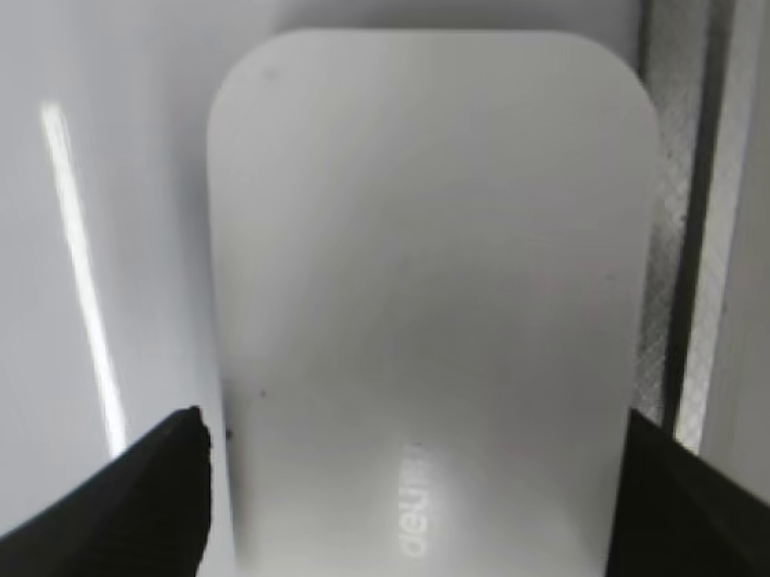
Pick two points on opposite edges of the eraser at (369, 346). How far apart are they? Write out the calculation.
True size ≈ 5.9 cm
Opposite edges: (222, 346), (634, 346)
Size in the image = 634 - 222 = 412 px
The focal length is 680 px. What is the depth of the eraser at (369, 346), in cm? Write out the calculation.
Distance from the camera = focal length * true size / size in the image = 680 * 5.9 / 412 = 9.7 cm
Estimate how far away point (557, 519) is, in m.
0.104
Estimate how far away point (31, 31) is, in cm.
12.9
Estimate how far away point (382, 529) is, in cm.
10.6
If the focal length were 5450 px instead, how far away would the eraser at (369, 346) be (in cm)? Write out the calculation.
Distance from the camera = focal length * true size / size in the image = 5450 * 5.9 / 412 = 78.0 cm
